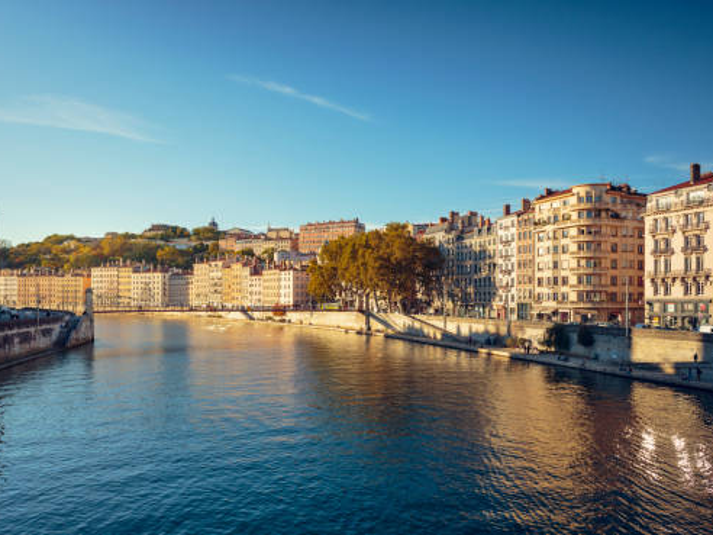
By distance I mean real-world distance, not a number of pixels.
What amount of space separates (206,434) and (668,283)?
61.4m

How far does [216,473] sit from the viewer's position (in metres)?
30.8

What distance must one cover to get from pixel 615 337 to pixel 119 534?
185ft

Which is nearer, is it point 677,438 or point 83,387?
point 677,438

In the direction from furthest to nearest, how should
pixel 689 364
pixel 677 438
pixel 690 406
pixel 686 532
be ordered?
1. pixel 689 364
2. pixel 690 406
3. pixel 677 438
4. pixel 686 532

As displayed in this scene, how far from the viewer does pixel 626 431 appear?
38.4 meters

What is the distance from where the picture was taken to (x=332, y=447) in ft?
118

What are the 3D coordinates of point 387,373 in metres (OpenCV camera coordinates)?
(3.53, 12.11, 64.54)

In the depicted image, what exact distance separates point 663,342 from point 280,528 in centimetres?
4816

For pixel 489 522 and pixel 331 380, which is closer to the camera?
pixel 489 522

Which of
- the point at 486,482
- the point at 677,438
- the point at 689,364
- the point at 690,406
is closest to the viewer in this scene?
the point at 486,482

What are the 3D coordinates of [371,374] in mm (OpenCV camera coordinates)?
(1691, 12121, 63681)

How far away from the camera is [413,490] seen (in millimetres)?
28934

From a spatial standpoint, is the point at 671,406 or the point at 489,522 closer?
the point at 489,522

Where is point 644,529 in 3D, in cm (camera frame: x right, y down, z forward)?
(1236, 1129, 2453)

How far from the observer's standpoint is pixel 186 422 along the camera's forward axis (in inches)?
1625

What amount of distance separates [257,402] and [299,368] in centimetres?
1950

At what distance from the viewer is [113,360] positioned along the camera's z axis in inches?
3018

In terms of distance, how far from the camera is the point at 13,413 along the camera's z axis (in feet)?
140

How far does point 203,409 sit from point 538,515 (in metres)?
28.4

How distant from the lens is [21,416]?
138 feet

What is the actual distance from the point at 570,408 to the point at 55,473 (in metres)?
36.7

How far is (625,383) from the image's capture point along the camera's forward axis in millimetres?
55473
